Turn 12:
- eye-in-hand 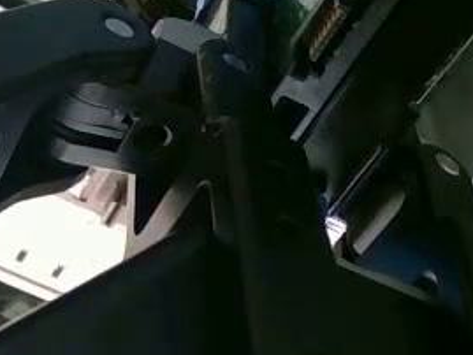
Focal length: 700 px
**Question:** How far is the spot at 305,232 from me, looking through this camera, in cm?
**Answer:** 8.4

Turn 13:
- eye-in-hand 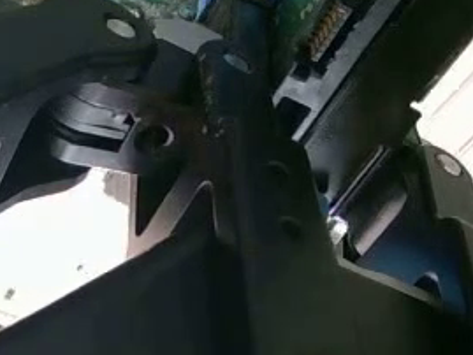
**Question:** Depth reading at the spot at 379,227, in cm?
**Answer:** 12.7

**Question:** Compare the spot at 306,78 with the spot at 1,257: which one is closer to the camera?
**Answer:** spot at 306,78

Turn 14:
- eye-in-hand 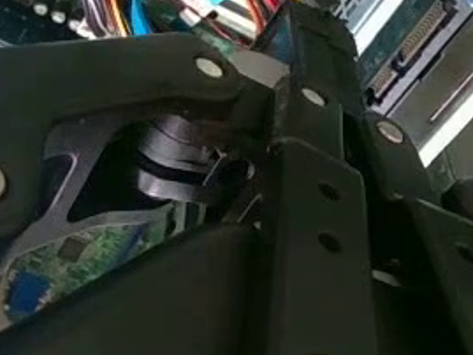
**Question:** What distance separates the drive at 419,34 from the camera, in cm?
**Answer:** 19.5

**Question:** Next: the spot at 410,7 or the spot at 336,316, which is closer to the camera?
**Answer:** spot at 336,316

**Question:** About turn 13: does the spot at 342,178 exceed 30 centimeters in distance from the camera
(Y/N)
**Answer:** N

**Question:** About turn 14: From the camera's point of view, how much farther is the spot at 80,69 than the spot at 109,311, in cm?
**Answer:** 2.5

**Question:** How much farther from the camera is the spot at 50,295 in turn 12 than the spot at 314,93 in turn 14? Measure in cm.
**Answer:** 64.7

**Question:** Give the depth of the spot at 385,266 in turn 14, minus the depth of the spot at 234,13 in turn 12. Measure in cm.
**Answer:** -3.3

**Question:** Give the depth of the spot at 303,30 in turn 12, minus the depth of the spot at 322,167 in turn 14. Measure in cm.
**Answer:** 2.9

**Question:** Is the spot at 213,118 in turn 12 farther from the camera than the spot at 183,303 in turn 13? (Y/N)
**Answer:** Y

